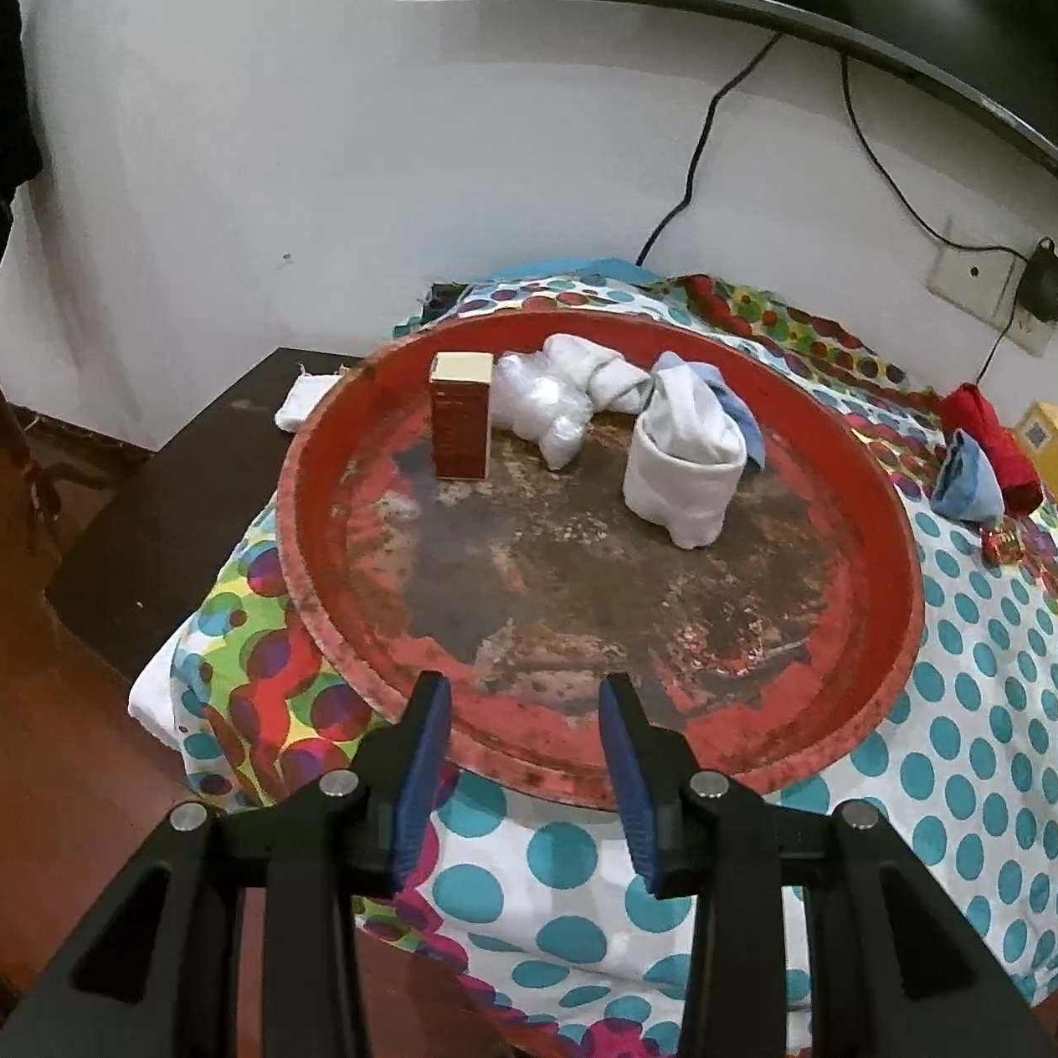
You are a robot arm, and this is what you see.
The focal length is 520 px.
If the red tray near <771, 644> were picked up and set down at the small box near <459, 376>, it would have traveled across the image to the left.
The way the red tray near <771, 644> must go, vertically in the frame, to land at the small box near <459, 376> is up.
